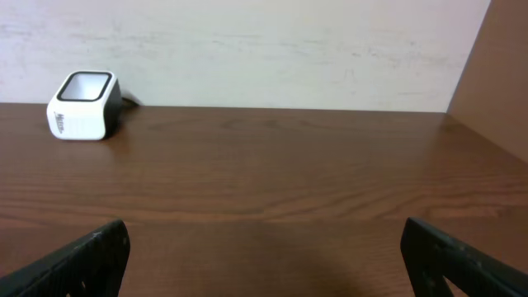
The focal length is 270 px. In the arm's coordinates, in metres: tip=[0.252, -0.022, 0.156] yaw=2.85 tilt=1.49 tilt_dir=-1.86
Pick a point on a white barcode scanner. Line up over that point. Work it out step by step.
White barcode scanner: pixel (83, 112)
Going straight down, the gripper lands: below the image
Offset right in the image ≈ -0.275 m
Offset up in the image ≈ 0.317 m
Image right, in the arm's axes = (cos(yaw), sin(yaw)) = (cos(2.85), sin(2.85)) = (-0.958, 0.287)
Image up, in the arm's axes = (-sin(yaw), cos(yaw)) = (-0.287, -0.958)
Move = offset right × image right + offset up × image up = -0.275 × (-0.958, 0.287) + 0.317 × (-0.287, -0.958) = (0.172, -0.383) m
Target = tip + move = (0.252, -0.022) + (0.172, -0.383) = (0.424, -0.405) m
Distance to move = √(0.172² + (-0.383)²) = 0.420 m
Lined up already (within 0.02 m)? 0.420 ≥ 0.02, so no
